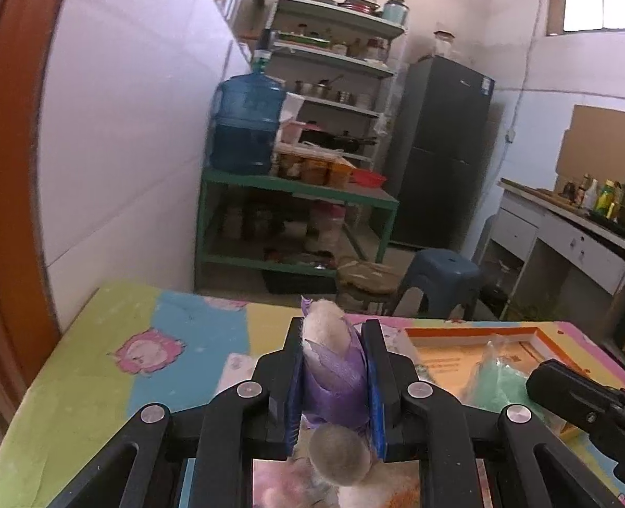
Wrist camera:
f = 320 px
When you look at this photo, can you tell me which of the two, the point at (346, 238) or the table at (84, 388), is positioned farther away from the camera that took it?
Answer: point at (346, 238)
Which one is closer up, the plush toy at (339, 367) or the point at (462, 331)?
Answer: plush toy at (339, 367)
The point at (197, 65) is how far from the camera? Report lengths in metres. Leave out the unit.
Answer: 0.731
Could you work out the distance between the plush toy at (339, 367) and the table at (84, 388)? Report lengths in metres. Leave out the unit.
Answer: 0.308
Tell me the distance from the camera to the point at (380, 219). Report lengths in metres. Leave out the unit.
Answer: 2.556
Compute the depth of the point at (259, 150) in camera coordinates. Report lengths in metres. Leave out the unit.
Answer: 1.250
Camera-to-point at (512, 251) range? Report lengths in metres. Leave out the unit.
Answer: 1.337
